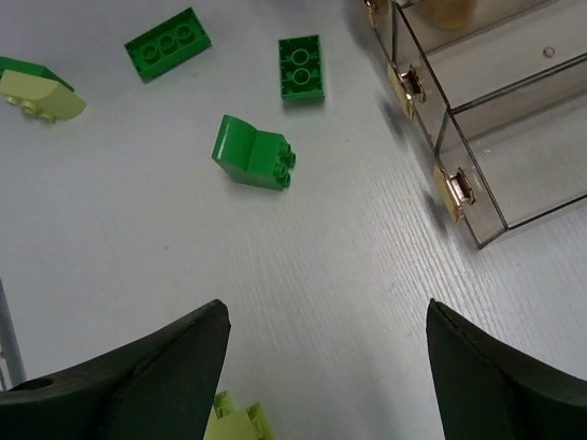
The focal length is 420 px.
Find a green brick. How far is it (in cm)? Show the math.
Position in the image: (180, 38)
Edge pixels: (135, 64), (201, 26)
Span in pixels = √((201 - 135)² + (64 - 26)²) = 76 px
True span ≈ 6.2 cm
Distance = focal length × true span / span in pixels = 420 × 6.2 / 76 = 34.3 cm
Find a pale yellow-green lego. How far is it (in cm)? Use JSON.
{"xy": [41, 97], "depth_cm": 31.6}
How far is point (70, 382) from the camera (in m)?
0.077
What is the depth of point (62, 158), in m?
0.341
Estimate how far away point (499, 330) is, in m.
0.289
